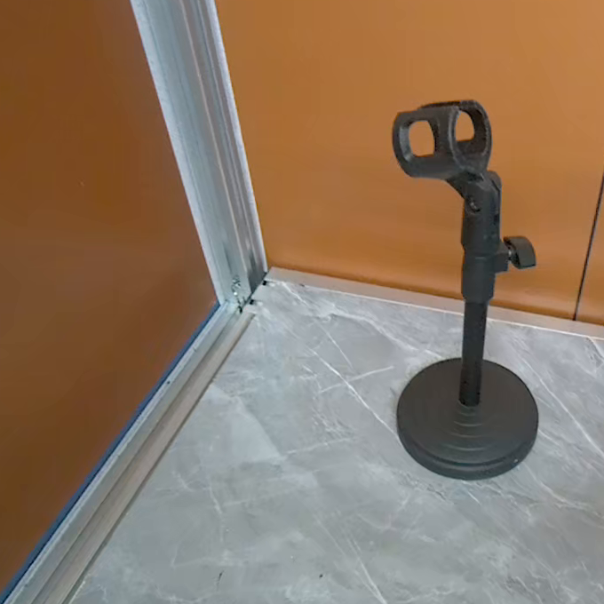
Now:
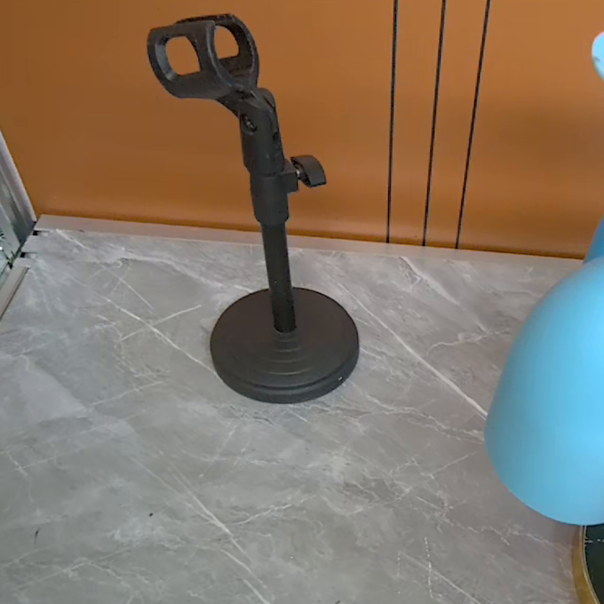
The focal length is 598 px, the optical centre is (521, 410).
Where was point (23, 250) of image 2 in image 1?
[252, 298]
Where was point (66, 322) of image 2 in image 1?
[277, 369]
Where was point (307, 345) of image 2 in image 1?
[488, 421]
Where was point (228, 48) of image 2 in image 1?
[465, 132]
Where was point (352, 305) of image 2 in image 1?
[534, 383]
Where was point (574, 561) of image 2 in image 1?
out of view
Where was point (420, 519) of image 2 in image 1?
out of view
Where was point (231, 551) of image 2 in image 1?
out of view
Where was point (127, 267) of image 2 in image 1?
[335, 322]
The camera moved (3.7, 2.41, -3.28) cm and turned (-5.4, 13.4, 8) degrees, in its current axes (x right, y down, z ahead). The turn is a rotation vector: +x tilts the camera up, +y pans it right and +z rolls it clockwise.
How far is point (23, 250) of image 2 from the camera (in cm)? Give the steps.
Same point in image 1: (252, 298)
Lens distortion: small, but non-square pixels can throw off triangulation
Depth ≈ 49.9 cm
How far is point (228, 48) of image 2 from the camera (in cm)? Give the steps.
Same point in image 1: (465, 132)
Lens distortion: small, but non-square pixels can throw off triangulation
Depth ≈ 47.7 cm
